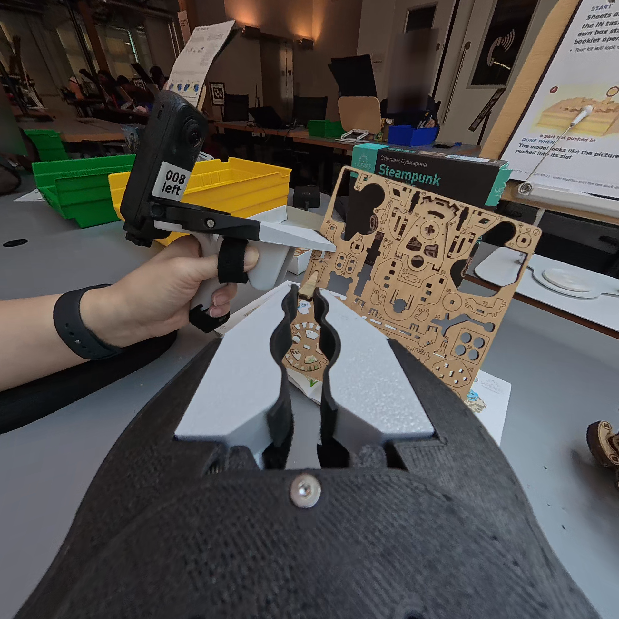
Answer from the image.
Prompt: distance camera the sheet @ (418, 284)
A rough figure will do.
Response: About 8 inches.

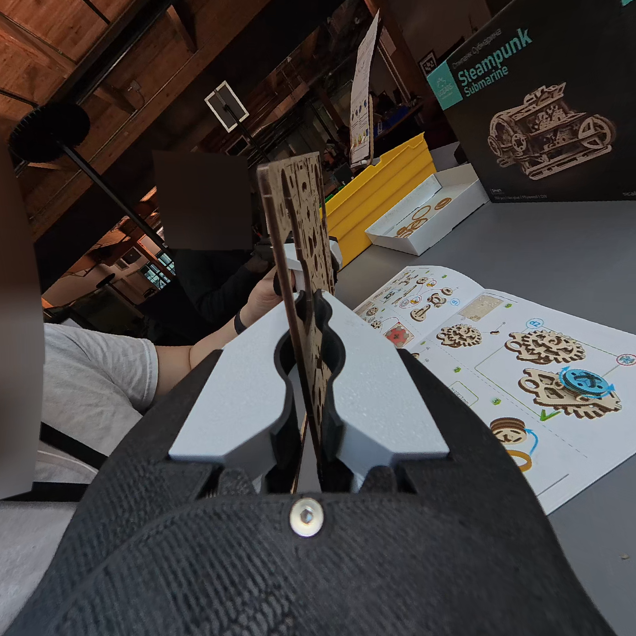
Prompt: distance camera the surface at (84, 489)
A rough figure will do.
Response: About 11 inches.

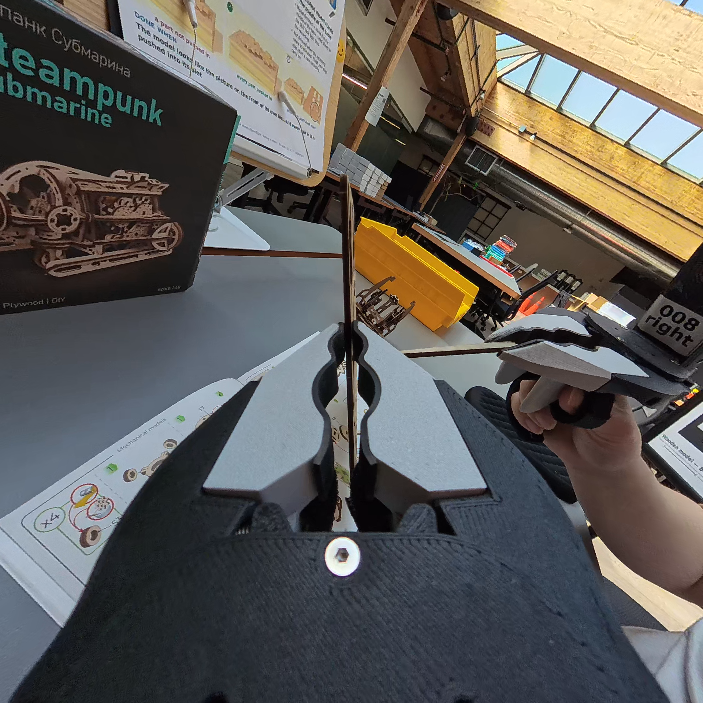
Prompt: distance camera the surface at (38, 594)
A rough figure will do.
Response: About 5 inches.

